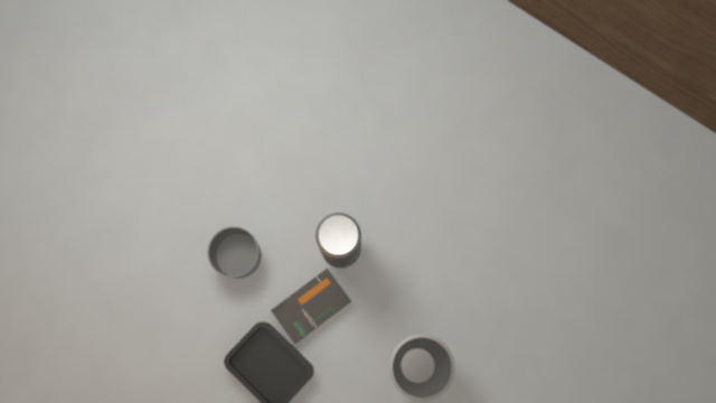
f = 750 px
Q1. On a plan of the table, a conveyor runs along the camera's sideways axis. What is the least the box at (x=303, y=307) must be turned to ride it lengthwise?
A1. 37 degrees

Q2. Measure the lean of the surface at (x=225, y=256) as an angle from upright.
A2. 90 degrees

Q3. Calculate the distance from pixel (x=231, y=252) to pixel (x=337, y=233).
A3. 8 inches

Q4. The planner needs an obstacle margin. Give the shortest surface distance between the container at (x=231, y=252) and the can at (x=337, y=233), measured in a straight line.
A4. 3 inches

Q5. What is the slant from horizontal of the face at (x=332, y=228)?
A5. 0 degrees

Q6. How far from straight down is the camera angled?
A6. 10 degrees

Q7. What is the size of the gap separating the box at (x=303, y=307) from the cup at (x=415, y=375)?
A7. 3 inches

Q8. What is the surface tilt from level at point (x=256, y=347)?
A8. 0 degrees

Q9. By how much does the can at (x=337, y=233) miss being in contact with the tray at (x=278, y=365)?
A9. 4 inches

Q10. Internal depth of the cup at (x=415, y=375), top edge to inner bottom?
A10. 3 inches

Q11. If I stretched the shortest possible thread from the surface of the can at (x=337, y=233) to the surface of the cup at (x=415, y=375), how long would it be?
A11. 5 inches

